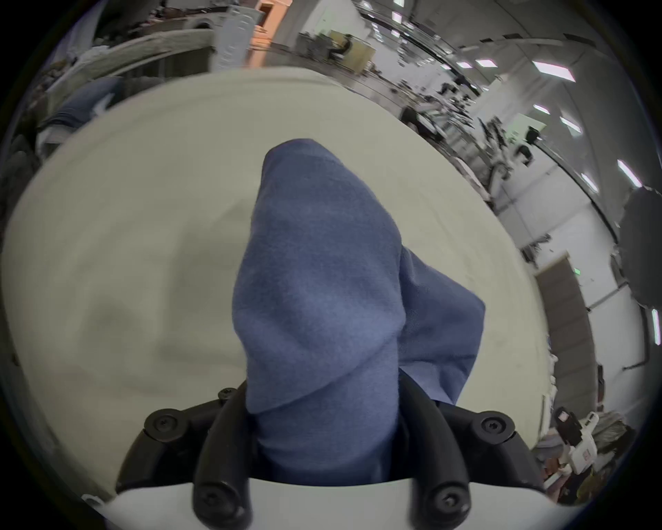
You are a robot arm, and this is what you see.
* **farther target (point (469, 136), point (361, 149)):** Point (469, 136).
* **point (448, 171) depth:** 0.593 m.
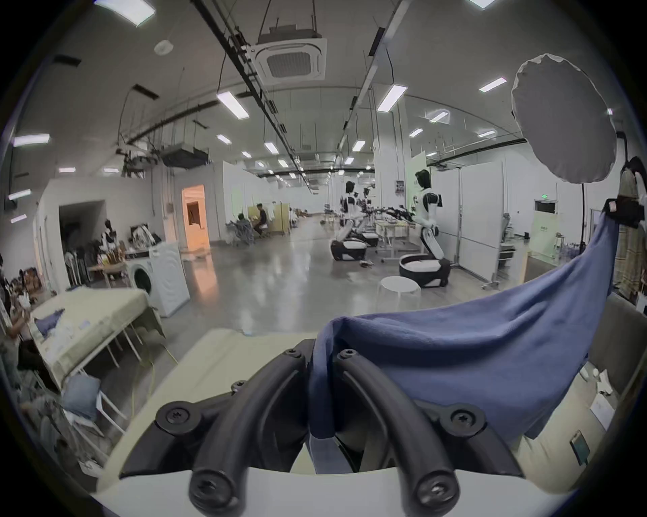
* **farther target (point (213, 296), point (405, 240)):** Point (405, 240).
* **point (470, 252) depth:** 2.619 m.
